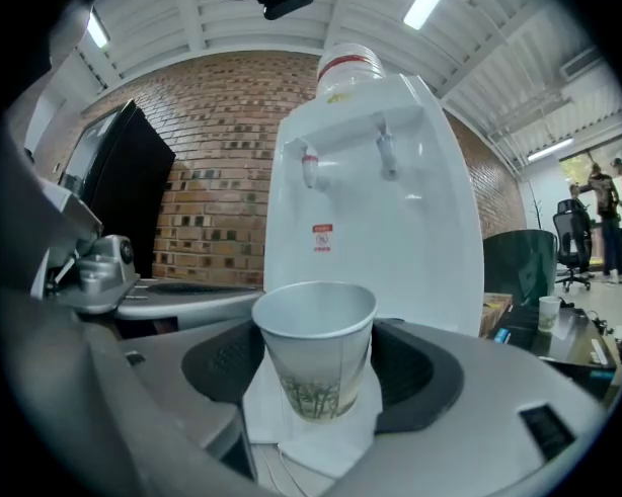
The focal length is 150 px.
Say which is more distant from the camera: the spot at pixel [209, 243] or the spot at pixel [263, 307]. the spot at pixel [209, 243]
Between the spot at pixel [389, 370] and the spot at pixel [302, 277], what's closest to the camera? the spot at pixel [389, 370]
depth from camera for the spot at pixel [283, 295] ~4.0 inches
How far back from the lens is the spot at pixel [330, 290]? ~4.1 inches
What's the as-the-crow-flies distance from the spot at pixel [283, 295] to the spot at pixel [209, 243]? ~25.9 inches
